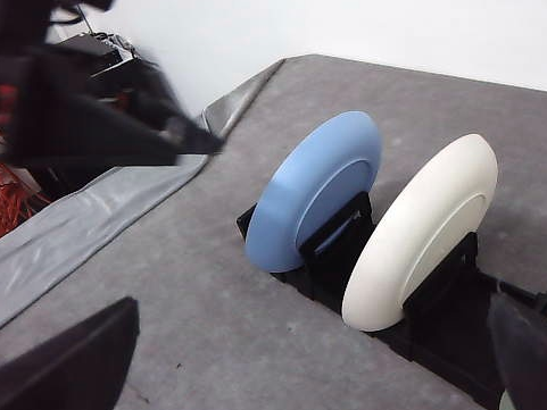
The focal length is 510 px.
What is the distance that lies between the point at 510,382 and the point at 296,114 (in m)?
0.836

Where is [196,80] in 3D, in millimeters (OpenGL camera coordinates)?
(-244, 396, -1642)

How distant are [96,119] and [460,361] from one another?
1.172ft

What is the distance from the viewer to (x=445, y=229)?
1.313ft

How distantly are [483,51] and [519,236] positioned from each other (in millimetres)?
377

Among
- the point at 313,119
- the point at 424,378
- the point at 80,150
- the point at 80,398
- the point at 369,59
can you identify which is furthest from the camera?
the point at 369,59

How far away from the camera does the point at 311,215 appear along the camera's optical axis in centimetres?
49.9

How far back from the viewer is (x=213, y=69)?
151.5 centimetres

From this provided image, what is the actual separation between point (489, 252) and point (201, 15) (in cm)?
108.0

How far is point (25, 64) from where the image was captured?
29.8 cm

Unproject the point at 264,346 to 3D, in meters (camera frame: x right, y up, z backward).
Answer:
(-0.009, -0.147, -0.540)

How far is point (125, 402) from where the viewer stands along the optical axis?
54.1 cm

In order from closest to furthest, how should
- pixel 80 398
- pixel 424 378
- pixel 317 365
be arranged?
1. pixel 80 398
2. pixel 424 378
3. pixel 317 365

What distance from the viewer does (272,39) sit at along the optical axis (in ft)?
3.912

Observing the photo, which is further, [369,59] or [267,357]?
[369,59]

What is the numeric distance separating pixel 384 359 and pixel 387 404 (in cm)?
4.6

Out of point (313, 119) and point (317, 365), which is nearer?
point (317, 365)

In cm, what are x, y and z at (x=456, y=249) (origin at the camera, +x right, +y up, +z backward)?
(16.7, -4.1, -46.1)

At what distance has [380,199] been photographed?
669mm

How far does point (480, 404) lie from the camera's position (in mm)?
424

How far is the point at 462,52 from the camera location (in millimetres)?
823

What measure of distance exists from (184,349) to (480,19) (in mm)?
632

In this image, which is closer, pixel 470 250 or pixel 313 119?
pixel 470 250
